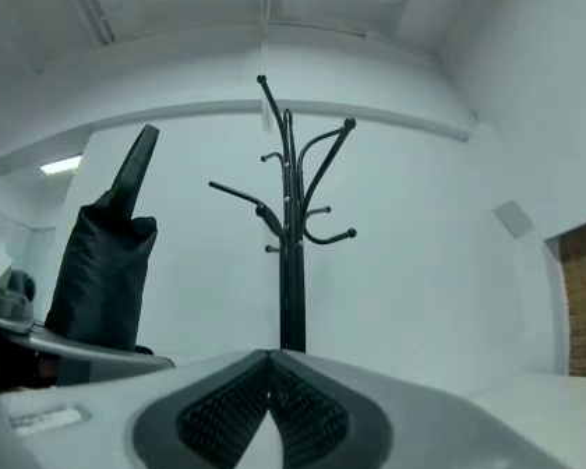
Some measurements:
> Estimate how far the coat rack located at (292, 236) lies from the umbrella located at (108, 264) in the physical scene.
About 35.5 centimetres
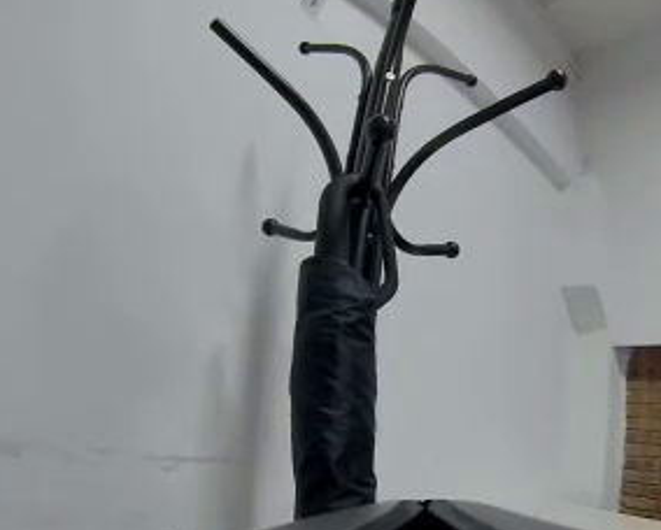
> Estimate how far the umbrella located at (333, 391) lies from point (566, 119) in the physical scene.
About 193.7 centimetres
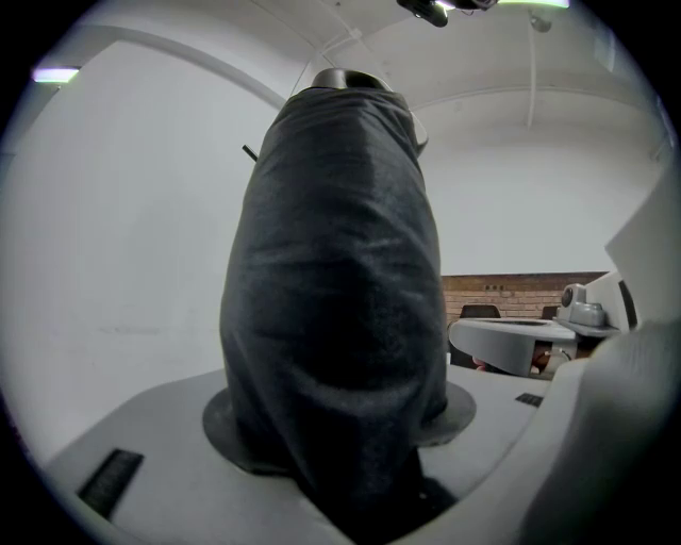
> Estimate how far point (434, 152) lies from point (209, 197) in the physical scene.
About 230.8 centimetres
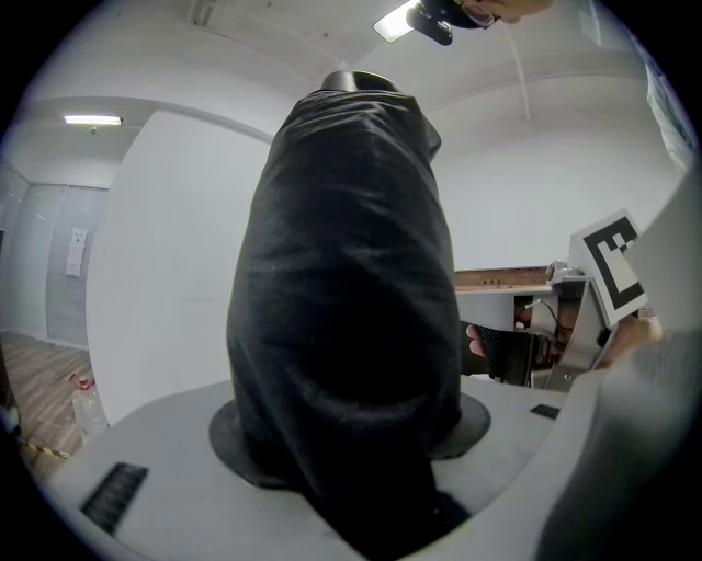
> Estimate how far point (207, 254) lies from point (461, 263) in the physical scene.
About 206.2 centimetres
